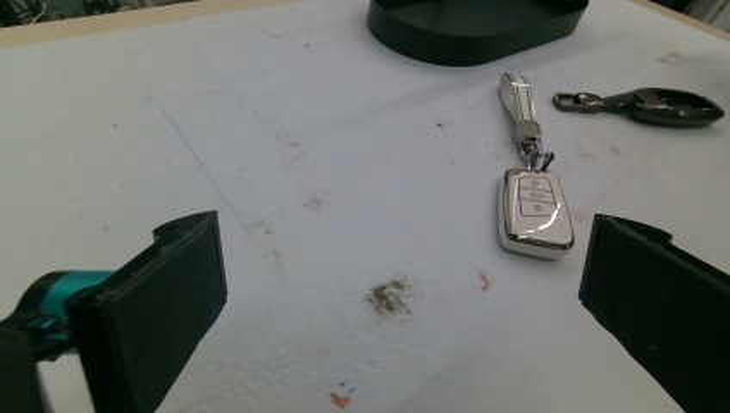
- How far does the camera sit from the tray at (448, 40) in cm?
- roughly 33.7 cm
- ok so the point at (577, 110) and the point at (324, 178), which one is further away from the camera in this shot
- the point at (577, 110)
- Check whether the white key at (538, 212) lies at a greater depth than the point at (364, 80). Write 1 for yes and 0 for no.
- 0
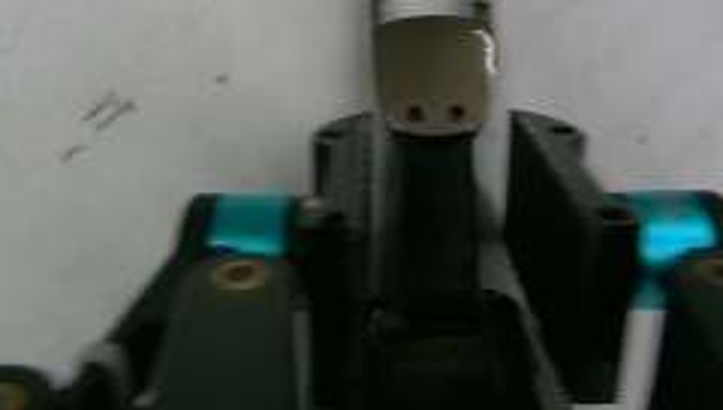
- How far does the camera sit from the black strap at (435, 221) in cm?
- roughly 8.4 cm
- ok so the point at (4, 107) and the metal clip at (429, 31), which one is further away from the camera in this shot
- the point at (4, 107)
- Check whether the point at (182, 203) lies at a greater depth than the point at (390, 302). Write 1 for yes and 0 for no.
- 1
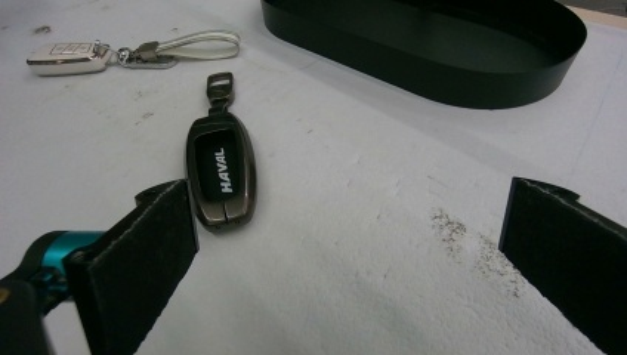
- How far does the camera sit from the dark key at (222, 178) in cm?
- roughly 18.6 cm
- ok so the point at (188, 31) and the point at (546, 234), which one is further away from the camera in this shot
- the point at (188, 31)
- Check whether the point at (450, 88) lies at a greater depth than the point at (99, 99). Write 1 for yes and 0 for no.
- 0
